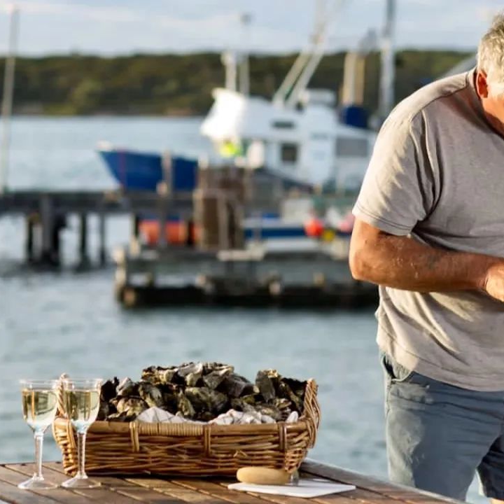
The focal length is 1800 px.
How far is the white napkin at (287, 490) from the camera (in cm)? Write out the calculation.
Edges: (233, 490), (349, 484)
Physical size ≈ 20.7 cm
Apparent size = √((349 − 233)² + (490 − 484)²) = 116 px
Depth = focal length × physical size / apparent size = 1800 × 20.7 / 116 = 321.2 cm
